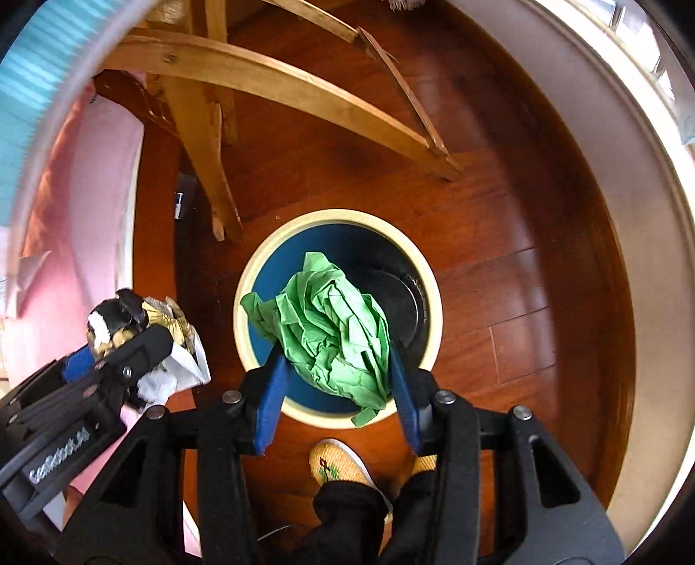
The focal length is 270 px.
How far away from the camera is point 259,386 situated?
0.268ft

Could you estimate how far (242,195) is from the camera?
0.618 meters

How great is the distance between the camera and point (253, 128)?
2.110 ft

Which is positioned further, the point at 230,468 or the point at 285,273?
the point at 285,273

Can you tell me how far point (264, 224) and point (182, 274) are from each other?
29.8 centimetres

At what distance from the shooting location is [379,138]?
0.299 m

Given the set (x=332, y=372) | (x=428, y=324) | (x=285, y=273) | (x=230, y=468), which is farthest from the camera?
(x=285, y=273)

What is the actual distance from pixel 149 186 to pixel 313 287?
0.556 m

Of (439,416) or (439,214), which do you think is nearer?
(439,416)

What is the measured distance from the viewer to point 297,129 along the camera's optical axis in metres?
0.599

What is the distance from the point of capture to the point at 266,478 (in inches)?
20.77

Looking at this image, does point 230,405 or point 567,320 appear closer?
point 230,405

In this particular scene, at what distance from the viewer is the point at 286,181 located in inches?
23.06

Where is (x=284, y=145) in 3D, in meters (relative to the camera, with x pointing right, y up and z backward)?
(-0.136, 0.319, -0.602)

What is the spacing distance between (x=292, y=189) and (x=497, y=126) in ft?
1.638

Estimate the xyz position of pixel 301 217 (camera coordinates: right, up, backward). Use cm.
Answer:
(-4.1, 6.1, -28.6)

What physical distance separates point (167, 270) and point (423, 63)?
813 millimetres

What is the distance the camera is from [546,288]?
40.1 centimetres

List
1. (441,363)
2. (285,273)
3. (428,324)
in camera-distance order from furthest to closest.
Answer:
1. (441,363)
2. (285,273)
3. (428,324)

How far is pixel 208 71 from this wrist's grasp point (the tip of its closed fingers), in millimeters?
226

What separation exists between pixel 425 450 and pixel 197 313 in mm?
691

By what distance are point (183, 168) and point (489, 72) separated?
92.8cm

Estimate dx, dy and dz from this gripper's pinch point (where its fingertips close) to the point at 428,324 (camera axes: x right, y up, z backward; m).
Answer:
(0.097, -0.018, -0.151)

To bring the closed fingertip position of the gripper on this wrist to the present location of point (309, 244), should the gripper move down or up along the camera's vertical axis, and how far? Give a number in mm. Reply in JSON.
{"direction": "up", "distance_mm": 74}

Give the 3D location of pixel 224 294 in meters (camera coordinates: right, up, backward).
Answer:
(-0.278, -0.047, -0.607)

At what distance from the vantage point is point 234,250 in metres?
0.610

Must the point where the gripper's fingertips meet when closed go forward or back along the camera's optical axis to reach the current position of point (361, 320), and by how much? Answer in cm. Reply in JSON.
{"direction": "back", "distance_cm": 2.8}
